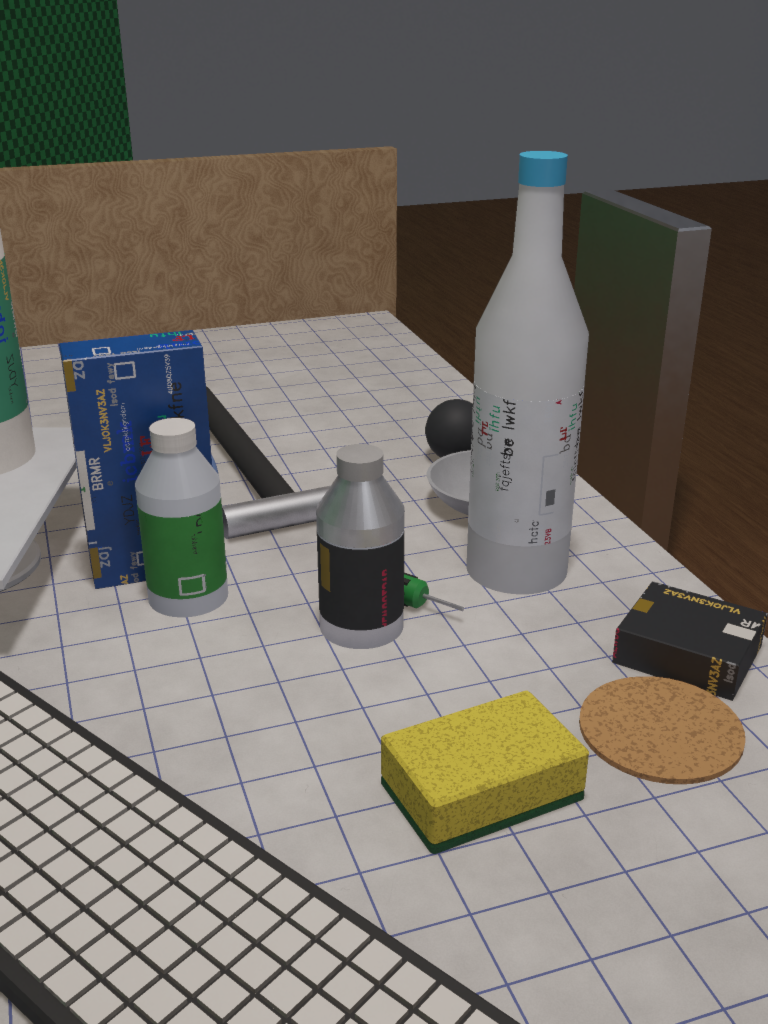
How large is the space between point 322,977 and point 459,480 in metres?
0.524

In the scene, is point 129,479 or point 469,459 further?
point 469,459

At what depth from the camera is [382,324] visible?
1.356m

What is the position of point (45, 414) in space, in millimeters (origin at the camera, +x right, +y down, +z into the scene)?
(-340, -98, 1095)

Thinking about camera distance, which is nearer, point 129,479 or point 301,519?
point 129,479

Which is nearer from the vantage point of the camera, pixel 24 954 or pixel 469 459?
pixel 24 954

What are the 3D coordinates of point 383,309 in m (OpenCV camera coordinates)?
(-0.001, -0.261, 1.405)

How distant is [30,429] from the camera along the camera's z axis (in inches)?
33.31

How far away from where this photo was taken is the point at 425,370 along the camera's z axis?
47.58 inches

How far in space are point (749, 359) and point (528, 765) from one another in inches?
121.09

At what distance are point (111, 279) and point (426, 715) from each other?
31.73 inches

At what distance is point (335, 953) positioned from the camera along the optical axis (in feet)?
1.612

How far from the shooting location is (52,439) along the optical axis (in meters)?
0.882

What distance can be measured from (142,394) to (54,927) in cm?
36.3

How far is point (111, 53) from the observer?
5.247m

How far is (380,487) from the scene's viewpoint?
2.281 feet

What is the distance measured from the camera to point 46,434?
2.922 feet
